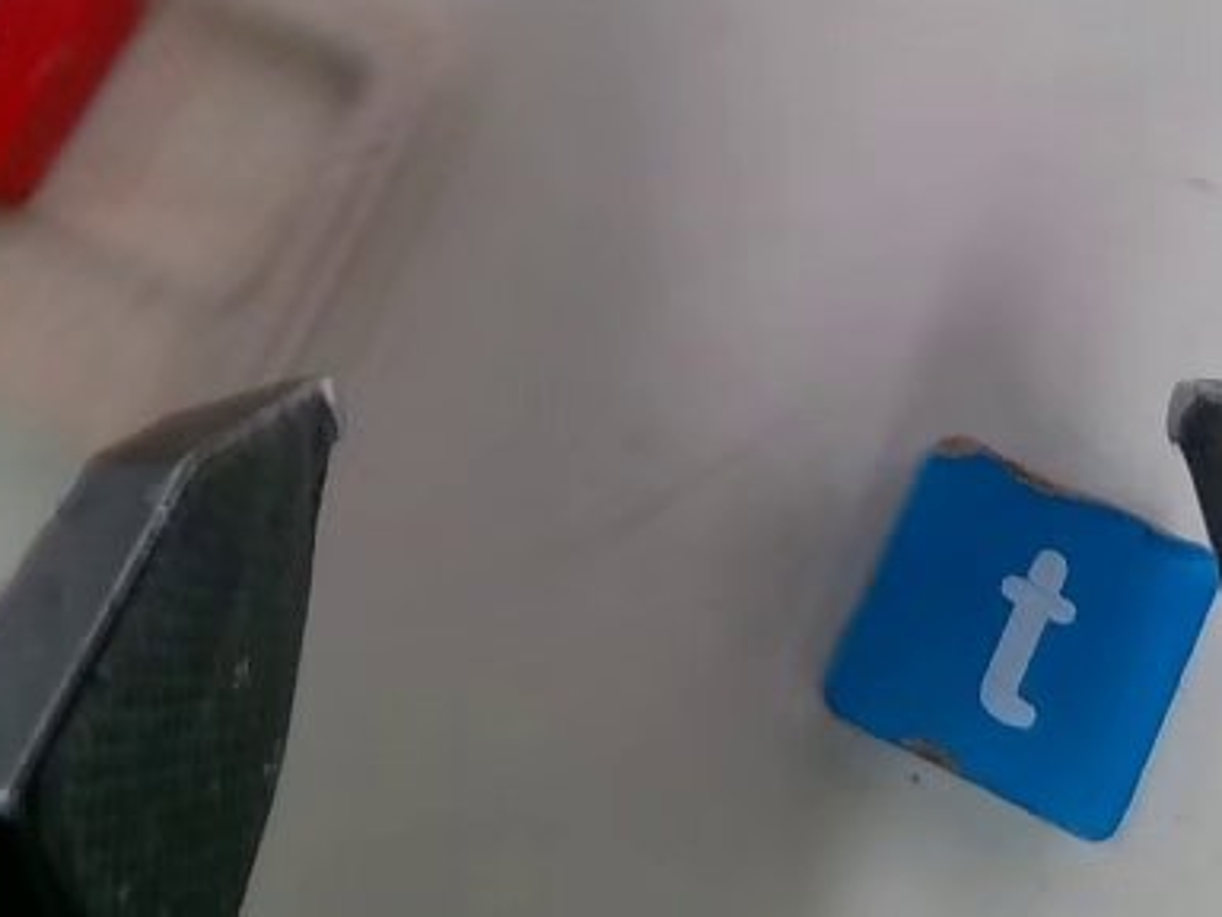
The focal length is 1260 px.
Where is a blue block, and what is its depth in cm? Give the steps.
Pixel: (1023, 635)
Edge pixels: (879, 572), (1169, 704)
Size in pixels = sqrt((1169 - 879)^2 + (704 - 572)^2) = 319 px
Real size ≈ 2.9 cm
Distance from the camera = focal length * real size / size in pixels = 1260 * 2.9 / 319 = 11.5 cm
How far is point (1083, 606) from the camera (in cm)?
11.9
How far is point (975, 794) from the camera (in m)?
0.12
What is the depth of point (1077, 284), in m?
0.13
